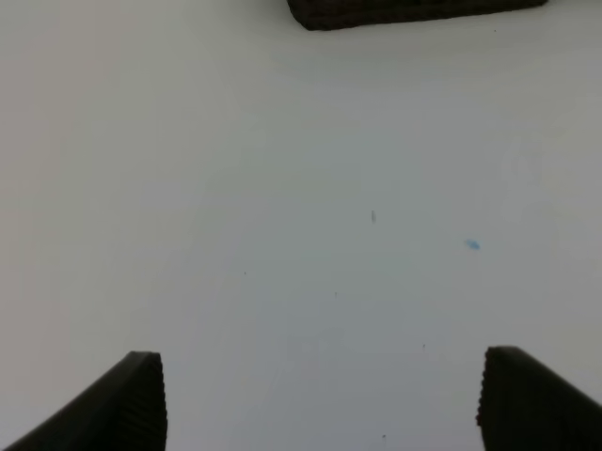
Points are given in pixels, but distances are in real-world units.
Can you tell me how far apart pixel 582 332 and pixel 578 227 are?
0.082m

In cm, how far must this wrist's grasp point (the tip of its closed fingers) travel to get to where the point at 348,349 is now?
25.6

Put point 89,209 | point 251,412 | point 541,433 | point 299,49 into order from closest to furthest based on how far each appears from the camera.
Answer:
point 541,433
point 251,412
point 89,209
point 299,49

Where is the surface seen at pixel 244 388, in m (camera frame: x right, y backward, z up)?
(-0.039, -0.360, -0.100)

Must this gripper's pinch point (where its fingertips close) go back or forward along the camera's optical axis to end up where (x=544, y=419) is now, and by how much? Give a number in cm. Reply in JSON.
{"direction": "back", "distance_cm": 2.9}

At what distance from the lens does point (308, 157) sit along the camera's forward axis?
45.7 centimetres

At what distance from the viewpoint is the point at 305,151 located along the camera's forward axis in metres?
0.460

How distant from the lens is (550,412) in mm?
93

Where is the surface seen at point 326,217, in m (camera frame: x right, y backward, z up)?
(0.015, -0.427, 0.009)

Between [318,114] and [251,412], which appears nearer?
[251,412]

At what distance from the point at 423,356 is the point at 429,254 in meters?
0.077

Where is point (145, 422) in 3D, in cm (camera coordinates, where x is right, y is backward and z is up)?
(-3.1, -10.9, -3.7)

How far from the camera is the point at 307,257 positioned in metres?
0.409

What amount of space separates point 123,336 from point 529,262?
283mm

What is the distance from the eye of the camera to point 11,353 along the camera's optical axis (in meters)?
0.371

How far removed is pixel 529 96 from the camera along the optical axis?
1.607 ft

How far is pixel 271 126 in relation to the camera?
0.475 meters

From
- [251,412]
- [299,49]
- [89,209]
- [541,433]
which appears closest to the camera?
[541,433]

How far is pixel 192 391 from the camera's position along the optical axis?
0.359 meters

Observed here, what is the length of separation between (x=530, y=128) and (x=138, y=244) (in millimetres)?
325

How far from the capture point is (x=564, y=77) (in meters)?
0.501

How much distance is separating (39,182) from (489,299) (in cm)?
34.4

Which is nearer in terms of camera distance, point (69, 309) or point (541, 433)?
point (541, 433)

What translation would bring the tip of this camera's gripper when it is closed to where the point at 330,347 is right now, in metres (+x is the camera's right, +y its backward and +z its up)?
(0.013, -0.250, -0.047)

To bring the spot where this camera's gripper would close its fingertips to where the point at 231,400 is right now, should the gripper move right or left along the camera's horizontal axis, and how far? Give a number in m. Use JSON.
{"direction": "left", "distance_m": 0.050}

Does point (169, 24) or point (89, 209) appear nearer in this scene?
point (89, 209)

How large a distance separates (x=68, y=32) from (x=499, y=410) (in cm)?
54.0
